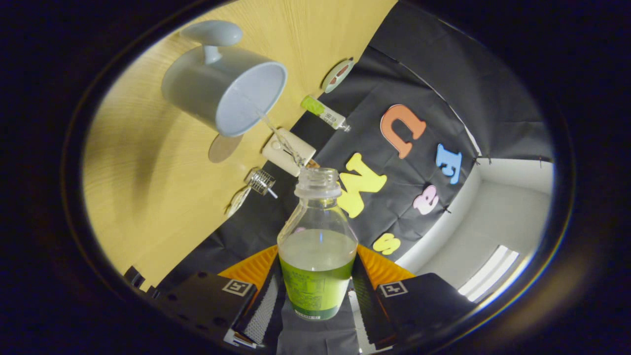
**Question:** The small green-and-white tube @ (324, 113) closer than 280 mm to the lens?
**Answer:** nope

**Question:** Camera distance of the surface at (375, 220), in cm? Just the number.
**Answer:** 92.8

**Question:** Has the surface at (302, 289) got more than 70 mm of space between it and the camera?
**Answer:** yep

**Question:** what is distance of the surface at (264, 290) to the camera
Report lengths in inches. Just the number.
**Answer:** 2.7

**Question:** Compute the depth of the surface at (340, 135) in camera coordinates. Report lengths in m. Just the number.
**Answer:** 0.762

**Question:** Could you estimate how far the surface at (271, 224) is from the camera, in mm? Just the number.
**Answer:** 913

